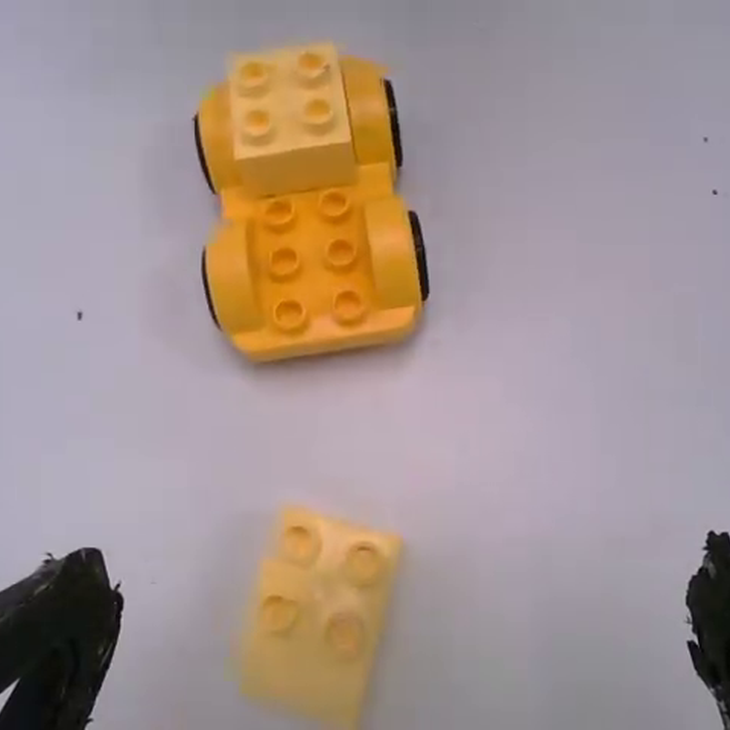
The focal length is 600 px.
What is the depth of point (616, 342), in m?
0.176
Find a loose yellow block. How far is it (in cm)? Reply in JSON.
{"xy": [314, 622], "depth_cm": 13.9}
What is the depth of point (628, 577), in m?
0.156
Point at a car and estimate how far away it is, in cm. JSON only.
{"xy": [391, 248], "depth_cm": 15.5}
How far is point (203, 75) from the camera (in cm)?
21.5
